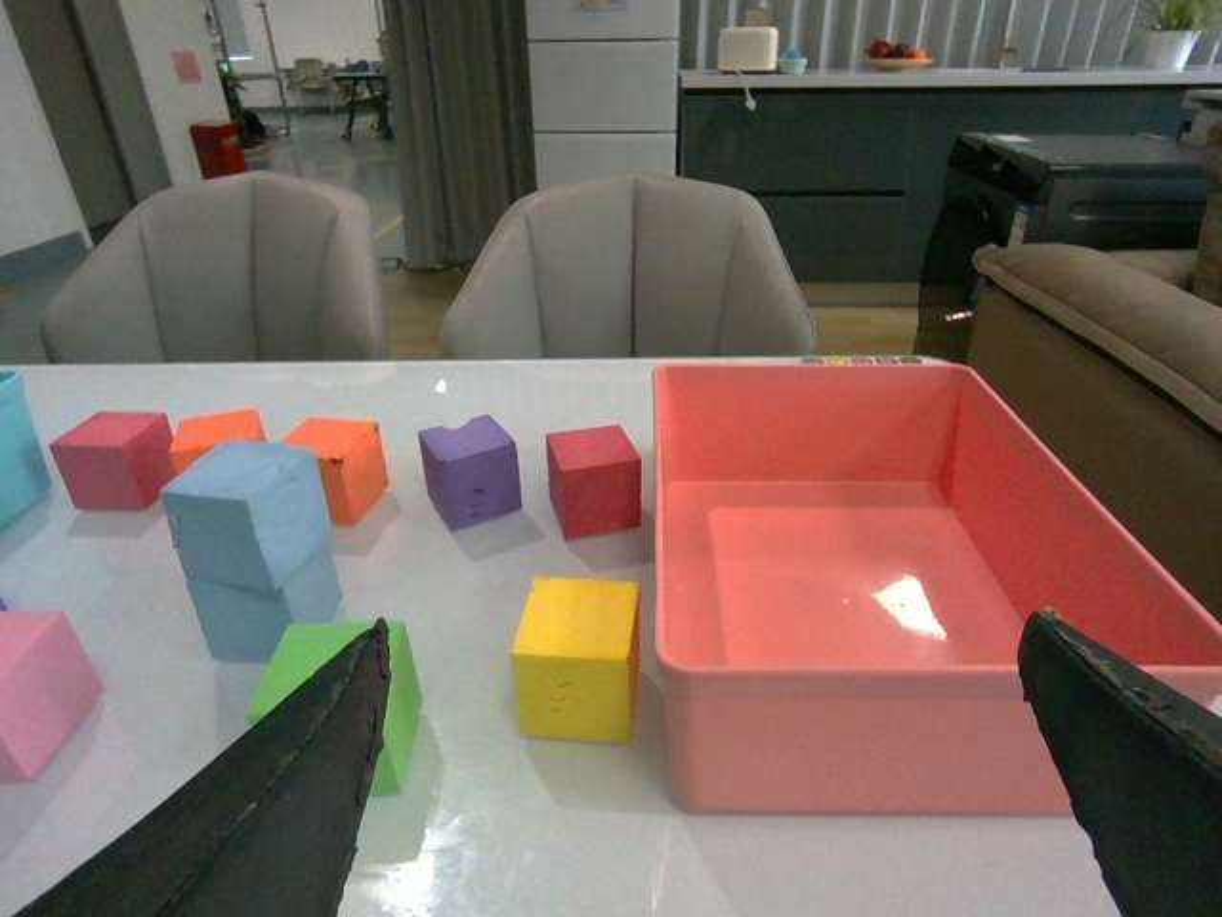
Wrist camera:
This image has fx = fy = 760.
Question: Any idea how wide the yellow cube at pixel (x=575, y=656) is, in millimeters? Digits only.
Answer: 62

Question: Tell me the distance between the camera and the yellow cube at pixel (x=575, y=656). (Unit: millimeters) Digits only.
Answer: 376

